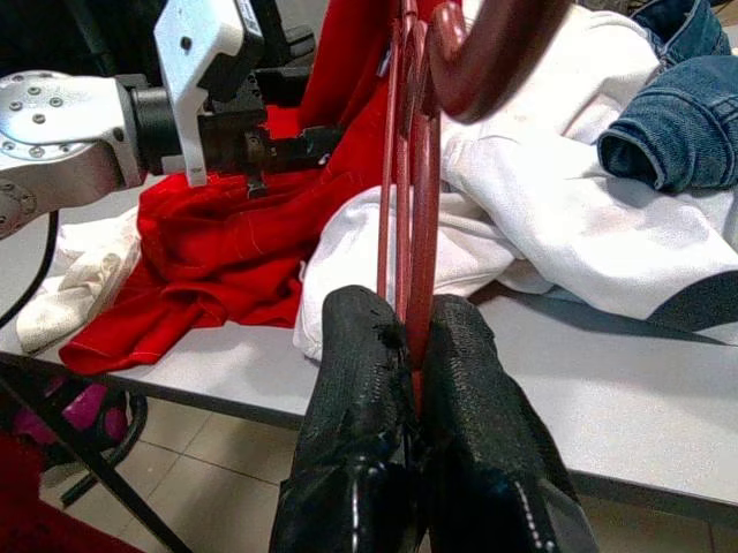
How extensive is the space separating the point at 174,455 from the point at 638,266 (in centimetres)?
112.8

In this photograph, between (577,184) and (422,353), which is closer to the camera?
(422,353)

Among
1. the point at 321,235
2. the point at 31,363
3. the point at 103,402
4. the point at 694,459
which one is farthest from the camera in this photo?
the point at 103,402

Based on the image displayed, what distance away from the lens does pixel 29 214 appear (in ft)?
0.796

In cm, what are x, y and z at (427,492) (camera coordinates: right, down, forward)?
(0.9, 3.0, 6.4)

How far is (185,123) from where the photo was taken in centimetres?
23.2

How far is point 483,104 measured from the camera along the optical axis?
54mm

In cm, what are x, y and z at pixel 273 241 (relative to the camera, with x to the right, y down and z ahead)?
(-5.7, -2.0, 29.8)

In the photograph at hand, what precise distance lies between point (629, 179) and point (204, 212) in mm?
271

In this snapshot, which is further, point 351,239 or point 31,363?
point 31,363

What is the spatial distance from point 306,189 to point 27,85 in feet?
0.497

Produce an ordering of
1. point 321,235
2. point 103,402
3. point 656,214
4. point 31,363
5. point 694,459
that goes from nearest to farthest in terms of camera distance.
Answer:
point 694,459, point 656,214, point 321,235, point 31,363, point 103,402

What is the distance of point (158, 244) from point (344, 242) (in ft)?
0.571

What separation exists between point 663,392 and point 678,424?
1.7 centimetres

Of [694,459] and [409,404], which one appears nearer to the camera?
[409,404]

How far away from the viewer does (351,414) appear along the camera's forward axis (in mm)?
60

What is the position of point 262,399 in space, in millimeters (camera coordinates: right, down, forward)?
(-57, 71, 265)

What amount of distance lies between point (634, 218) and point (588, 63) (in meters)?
0.141

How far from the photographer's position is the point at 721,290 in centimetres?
19.6

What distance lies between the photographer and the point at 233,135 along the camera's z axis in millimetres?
257

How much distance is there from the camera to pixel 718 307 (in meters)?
0.201

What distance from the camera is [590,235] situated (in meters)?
0.219

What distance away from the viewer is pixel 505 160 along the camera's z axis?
0.765 ft
